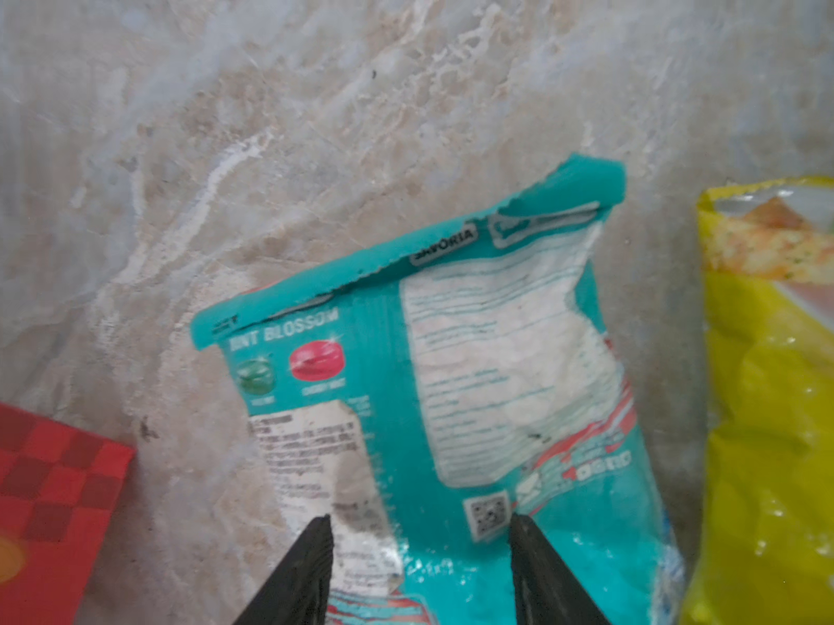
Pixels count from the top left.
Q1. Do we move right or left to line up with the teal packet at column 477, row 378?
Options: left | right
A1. right

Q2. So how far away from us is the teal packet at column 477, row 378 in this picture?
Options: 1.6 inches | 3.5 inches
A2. 3.5 inches

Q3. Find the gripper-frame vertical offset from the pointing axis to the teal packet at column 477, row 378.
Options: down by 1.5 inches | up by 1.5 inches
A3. up by 1.5 inches

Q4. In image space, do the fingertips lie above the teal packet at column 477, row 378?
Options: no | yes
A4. no

